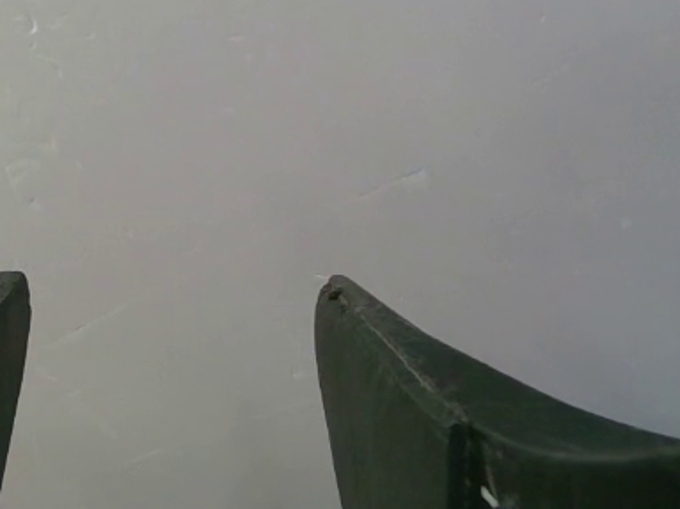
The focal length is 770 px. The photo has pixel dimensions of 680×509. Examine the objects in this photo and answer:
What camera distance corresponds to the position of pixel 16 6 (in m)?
0.257

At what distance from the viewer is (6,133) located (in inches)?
11.26

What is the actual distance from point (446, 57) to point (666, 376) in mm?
201

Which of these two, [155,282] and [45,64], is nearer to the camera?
[45,64]

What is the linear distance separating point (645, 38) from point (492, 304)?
12.7cm

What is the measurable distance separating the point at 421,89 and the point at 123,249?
0.140 meters

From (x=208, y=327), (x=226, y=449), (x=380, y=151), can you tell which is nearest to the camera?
(x=380, y=151)

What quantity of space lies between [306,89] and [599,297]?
0.164 m

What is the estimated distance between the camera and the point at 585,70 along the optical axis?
298mm

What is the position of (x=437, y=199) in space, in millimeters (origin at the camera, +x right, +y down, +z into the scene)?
(38, -23, 325)

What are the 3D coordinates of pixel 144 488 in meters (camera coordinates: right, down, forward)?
(-0.107, 0.129, 0.417)

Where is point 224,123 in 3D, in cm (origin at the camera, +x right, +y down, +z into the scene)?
(-4.5, -5.1, 29.4)

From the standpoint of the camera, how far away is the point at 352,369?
0.404 feet

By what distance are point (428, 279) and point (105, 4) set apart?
18.0 centimetres

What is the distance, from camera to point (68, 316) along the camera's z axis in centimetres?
34.3

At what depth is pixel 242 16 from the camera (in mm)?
270

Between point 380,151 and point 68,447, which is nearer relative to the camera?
point 380,151

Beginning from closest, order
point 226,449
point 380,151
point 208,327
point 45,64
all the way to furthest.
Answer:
1. point 45,64
2. point 380,151
3. point 208,327
4. point 226,449

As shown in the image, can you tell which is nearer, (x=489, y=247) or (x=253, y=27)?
(x=253, y=27)

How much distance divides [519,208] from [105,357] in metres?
0.198

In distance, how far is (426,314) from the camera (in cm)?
36.1

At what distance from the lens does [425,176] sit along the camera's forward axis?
318mm

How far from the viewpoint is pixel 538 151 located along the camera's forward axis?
31.7 cm
